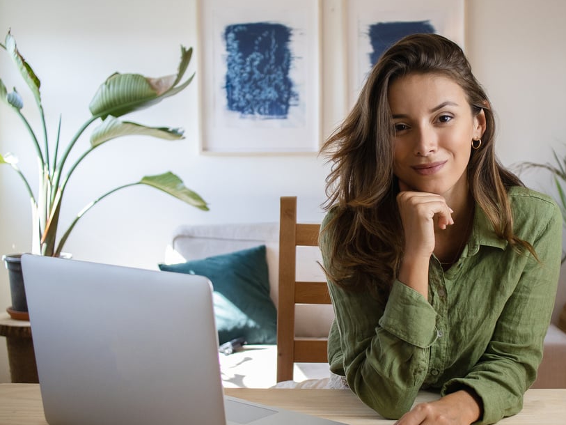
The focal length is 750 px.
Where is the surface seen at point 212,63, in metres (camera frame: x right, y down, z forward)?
(-0.33, -0.71, 3.60)

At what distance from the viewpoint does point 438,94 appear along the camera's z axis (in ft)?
4.64

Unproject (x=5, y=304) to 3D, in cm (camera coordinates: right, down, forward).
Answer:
(-134, 45, 373)

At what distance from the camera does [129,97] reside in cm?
294

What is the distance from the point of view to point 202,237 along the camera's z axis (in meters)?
3.43

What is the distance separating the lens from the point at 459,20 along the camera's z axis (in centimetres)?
350

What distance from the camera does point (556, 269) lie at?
1.42 meters

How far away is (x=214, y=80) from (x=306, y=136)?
20.0 inches

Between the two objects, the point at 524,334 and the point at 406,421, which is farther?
the point at 524,334

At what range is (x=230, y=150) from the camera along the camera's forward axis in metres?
3.63

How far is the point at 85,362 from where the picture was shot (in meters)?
1.03

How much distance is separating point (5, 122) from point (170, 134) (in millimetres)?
1042

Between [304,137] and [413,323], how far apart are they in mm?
2417

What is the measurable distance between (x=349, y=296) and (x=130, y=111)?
1.83 meters

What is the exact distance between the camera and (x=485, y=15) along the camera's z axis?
139 inches

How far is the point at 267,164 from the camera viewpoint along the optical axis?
3.63 meters

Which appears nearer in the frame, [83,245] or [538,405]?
[538,405]

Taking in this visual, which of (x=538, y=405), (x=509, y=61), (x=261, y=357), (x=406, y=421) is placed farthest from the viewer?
(x=509, y=61)

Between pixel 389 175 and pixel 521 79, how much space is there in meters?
2.35

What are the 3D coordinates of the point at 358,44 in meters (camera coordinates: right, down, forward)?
(0.36, -0.79, 3.55)

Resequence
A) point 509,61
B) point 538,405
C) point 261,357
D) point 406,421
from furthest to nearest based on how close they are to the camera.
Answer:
1. point 509,61
2. point 261,357
3. point 538,405
4. point 406,421

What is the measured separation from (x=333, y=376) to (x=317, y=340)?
0.36 feet
